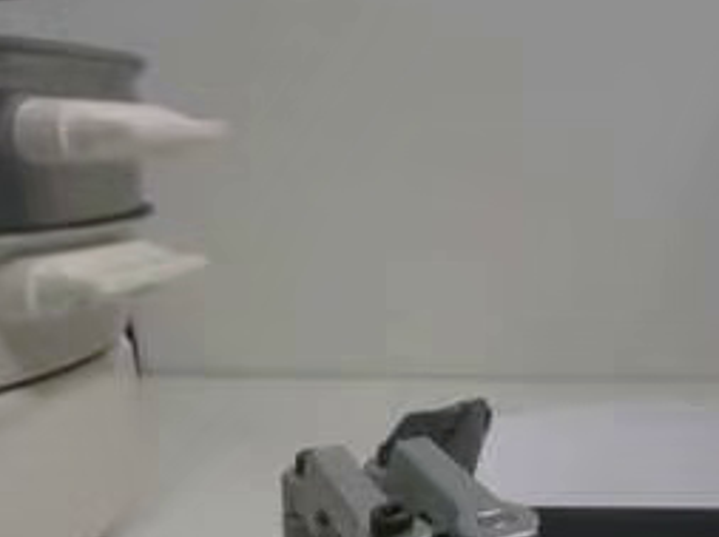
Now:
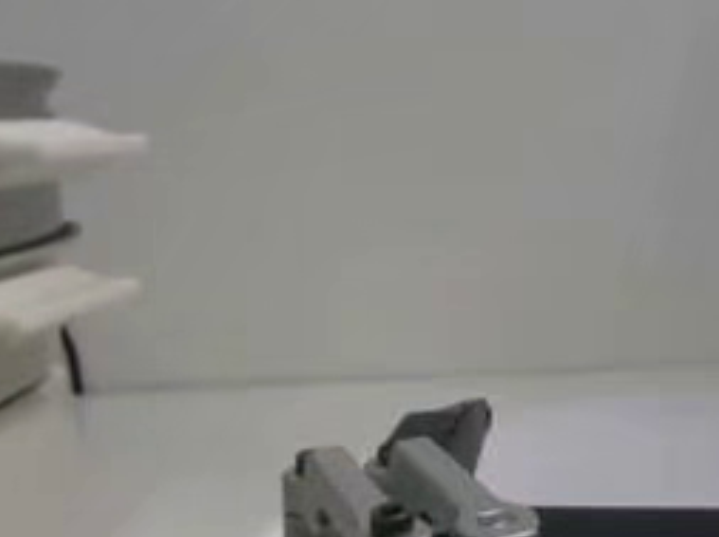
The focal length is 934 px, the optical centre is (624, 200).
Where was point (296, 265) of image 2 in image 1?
[343, 259]
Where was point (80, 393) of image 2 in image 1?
[139, 370]
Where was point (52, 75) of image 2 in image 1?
[141, 64]
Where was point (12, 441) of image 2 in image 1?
[84, 400]
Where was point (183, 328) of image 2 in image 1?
[232, 314]
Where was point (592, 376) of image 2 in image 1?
[622, 382]
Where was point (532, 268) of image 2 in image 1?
[569, 274]
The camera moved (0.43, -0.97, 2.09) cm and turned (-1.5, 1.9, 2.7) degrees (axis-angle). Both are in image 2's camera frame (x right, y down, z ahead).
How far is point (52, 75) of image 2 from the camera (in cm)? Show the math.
Match in image 1: (141, 64)
Lens distortion: small
Without the rotation = (141, 64) rotated by (1.5, -1.9, -2.7) degrees = (92, 60)
Shift in x = 92 − 52 = 40 px
Pixels from centre = 92 − 624 = -532 px
Depth = (focal length × move right − pixels from centre × move ahead) / shift = (934 × 0.43 − (-532) × 2.09) / 40 = (401.62 − (-1111.88)) / 40 = 1513.5 / 40 = 37.8 cm
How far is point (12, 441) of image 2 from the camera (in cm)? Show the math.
Match in image 1: (84, 400)
Lens distortion: small
Without the rotation = (84, 400) rotated by (1.5, -1.9, -2.7) degrees = (55, 405)
Shift in x = 55 − 12 = 43 px
Pixels from centre = 55 − 624 = -569 px
Depth = (focal length × move right − pixels from centre × move ahead) / shift = (934 × 0.43 − (-569) × 2.09) / 43 = (401.62 − (-1189.21)) / 43 = 1590.83 / 43 = 37.0 cm
